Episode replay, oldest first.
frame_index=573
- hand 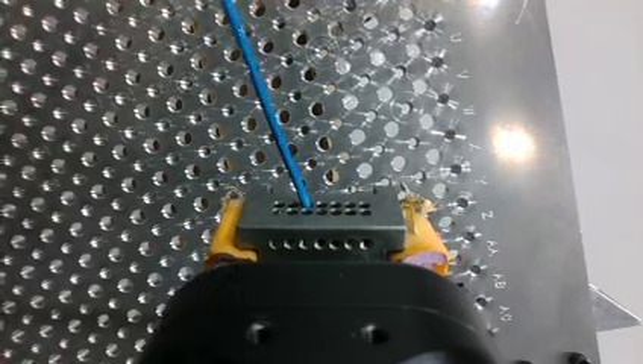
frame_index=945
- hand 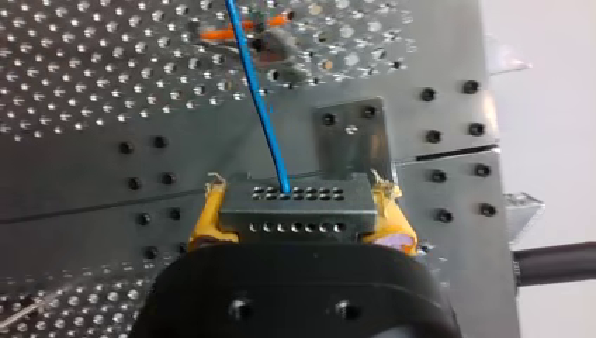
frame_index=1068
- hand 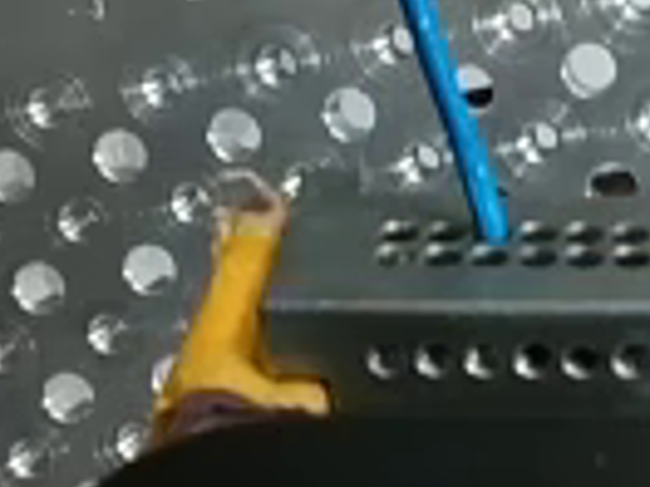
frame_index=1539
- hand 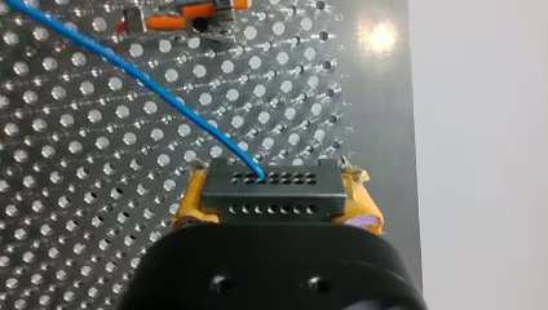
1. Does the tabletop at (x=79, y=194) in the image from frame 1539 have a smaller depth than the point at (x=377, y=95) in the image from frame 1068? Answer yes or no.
No
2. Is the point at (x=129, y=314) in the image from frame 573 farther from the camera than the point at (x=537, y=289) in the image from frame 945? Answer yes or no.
No
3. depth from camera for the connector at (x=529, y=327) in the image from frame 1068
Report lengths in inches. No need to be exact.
4
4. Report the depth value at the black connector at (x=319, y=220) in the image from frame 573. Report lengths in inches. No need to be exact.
4
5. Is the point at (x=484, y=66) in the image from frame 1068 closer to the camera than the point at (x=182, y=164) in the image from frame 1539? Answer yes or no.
Yes
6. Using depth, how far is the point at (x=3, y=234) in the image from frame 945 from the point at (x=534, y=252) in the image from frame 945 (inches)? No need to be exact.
18
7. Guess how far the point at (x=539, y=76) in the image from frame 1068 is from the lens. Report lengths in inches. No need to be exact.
9
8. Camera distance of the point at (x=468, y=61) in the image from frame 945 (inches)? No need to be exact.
13
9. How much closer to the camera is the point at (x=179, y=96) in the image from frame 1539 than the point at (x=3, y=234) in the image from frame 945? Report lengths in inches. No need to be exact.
4
